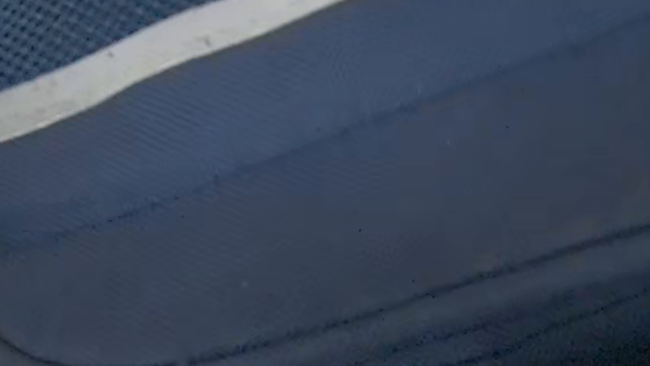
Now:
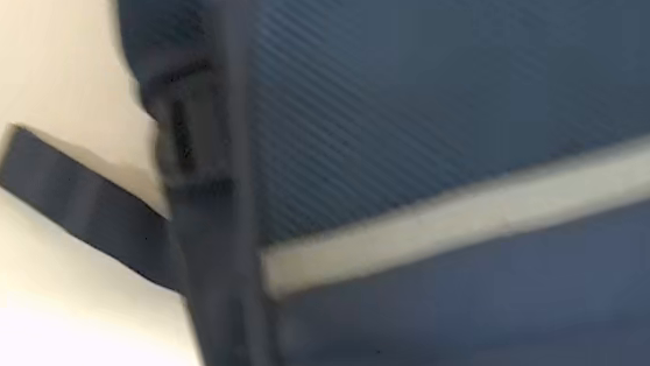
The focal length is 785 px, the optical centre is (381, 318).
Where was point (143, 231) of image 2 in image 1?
out of view
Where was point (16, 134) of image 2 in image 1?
out of view
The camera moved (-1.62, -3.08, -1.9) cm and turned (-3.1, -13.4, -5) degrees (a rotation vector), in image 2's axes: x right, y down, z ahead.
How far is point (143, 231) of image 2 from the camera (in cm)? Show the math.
Match in image 1: out of view, so can't triangulate
Estimated depth: about 29.1 cm
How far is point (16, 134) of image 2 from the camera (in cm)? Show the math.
Match in image 1: out of view, so can't triangulate
Estimated depth: about 31.8 cm
